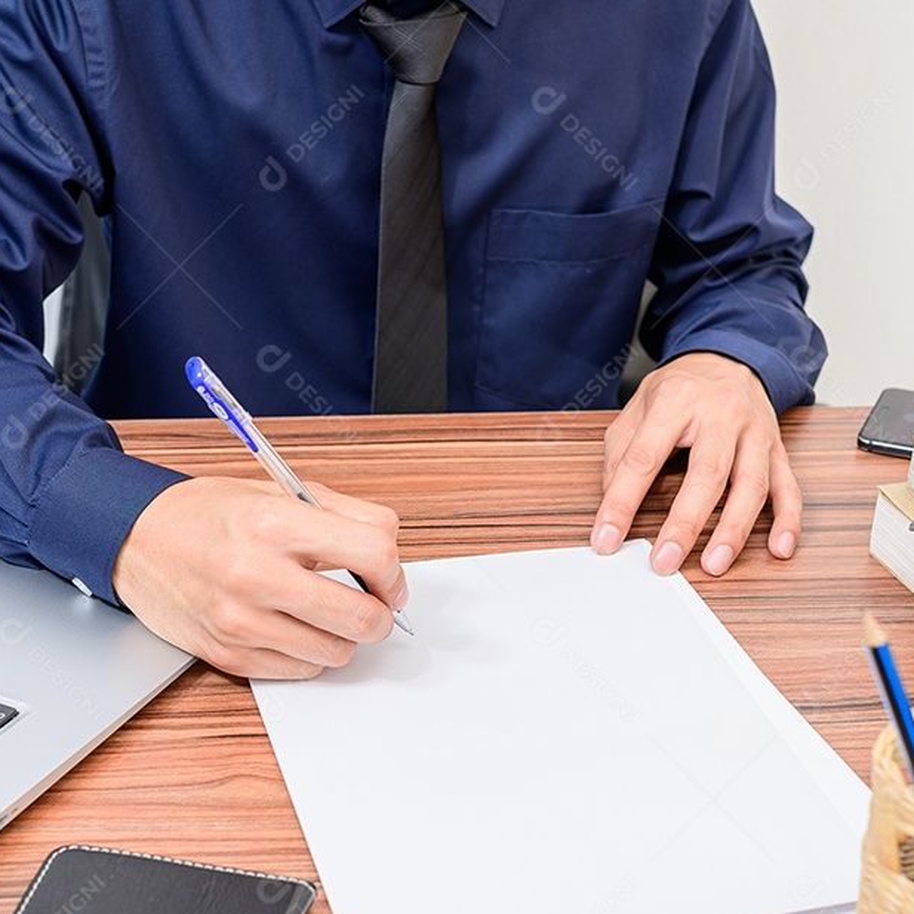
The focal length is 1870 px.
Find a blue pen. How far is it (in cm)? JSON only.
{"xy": [261, 451], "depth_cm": 90.5}
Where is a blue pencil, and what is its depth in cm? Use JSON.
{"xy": [899, 710], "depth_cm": 63.3}
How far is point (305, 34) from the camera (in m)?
1.234
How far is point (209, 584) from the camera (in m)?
0.877
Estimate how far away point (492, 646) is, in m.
0.911
